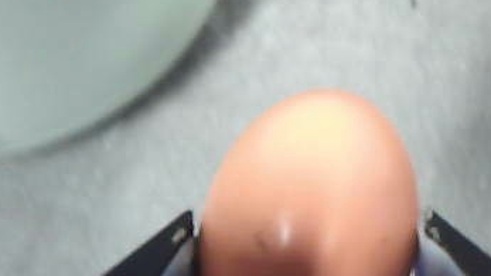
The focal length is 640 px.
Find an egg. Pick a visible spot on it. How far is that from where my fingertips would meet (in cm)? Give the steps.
Where the fingertips would meet: at (306, 227), depth ~ 13.4 cm
Egg: at (306, 234), depth ~ 10.7 cm
Forward = object depth - fingertip depth = 10.7 - 13.4 = -2.7 cm
Right of the fingertips ~ 0.0 cm
Down from the fingertips ~ -0.4 cm
Distance = sqrt(forward**2 + right**2 + down**2) = sqrt((-2.7)**2 + 0.0**2 + (-0.4)**2) = 2.7 cm
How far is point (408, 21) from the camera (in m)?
0.316
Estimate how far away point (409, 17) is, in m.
0.317
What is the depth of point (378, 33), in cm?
31.7
